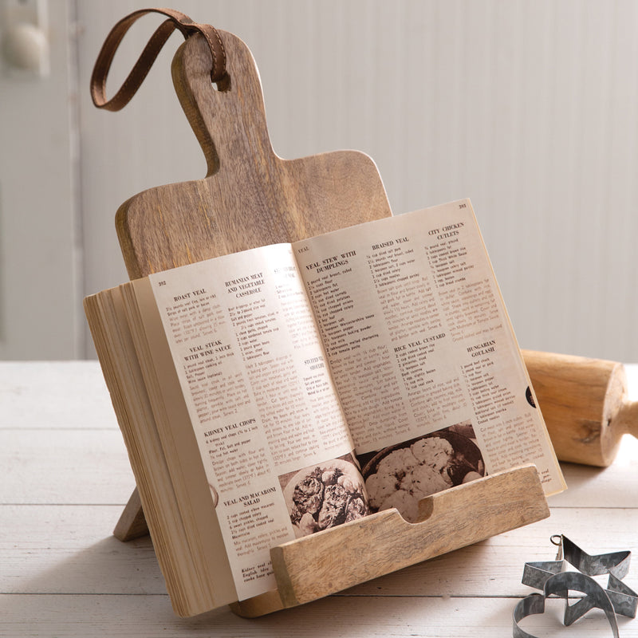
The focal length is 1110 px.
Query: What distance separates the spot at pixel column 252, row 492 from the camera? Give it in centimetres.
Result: The camera is 70.9 centimetres from the spot at pixel column 252, row 492.
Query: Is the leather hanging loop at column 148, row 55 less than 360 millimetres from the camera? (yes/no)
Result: no
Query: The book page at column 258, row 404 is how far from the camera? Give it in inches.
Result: Estimated at 28.4 inches.
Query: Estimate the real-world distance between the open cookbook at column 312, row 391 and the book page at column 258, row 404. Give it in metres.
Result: Around 0.040 metres, point to point.
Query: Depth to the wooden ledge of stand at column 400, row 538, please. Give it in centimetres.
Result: Approximately 71.2 centimetres.
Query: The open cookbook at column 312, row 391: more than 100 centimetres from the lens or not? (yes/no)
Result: no
